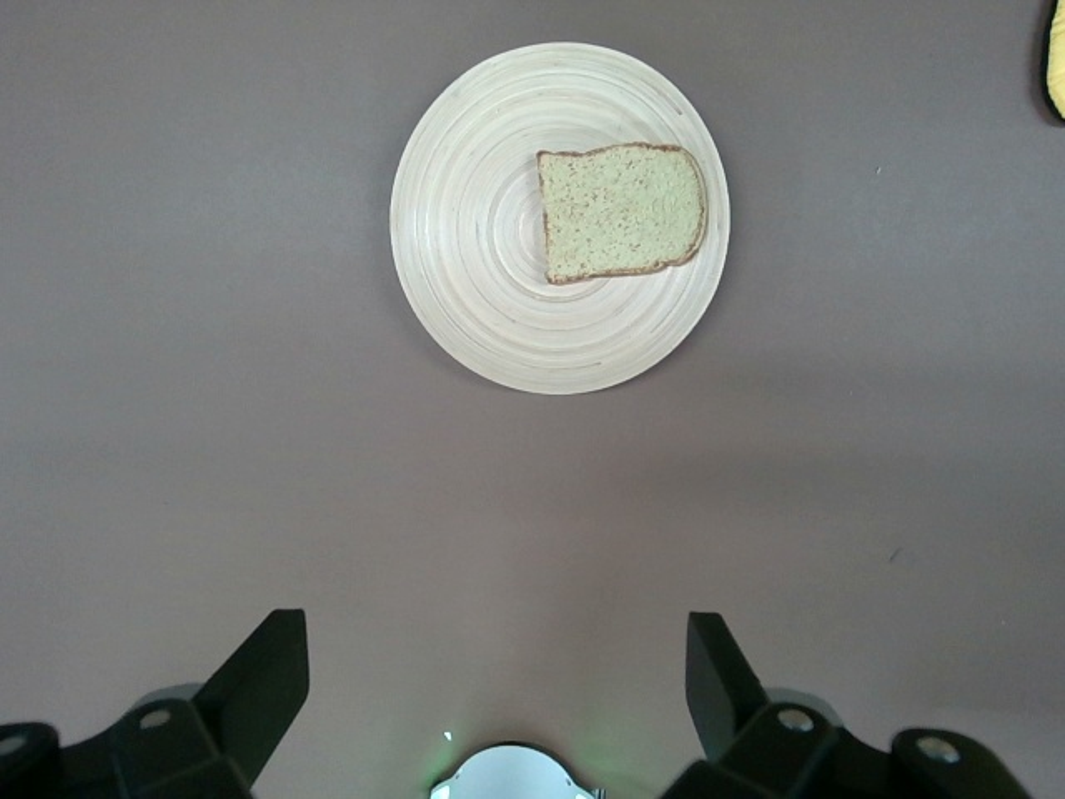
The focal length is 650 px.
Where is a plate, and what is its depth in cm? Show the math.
Location: (468, 212)
Edge pixels: (560, 44), (560, 393)
Size in pixels = 393 - 44 = 349 px
Physical size ~ 30.3 cm
Depth = focal length * physical size / size in pixels = 650 * 30.3 / 349 = 56.4 cm
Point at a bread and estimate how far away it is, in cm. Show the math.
Location: (623, 203)
Edge pixels: (544, 218), (705, 203)
Size in pixels = sqrt((705 - 544)**2 + (218 - 203)**2) = 162 px
Physical size ~ 14.1 cm
Depth = focal length * physical size / size in pixels = 650 * 14.1 / 162 = 56.6 cm
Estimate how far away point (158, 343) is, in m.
0.648
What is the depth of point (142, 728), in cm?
10.1
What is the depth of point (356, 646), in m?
0.706
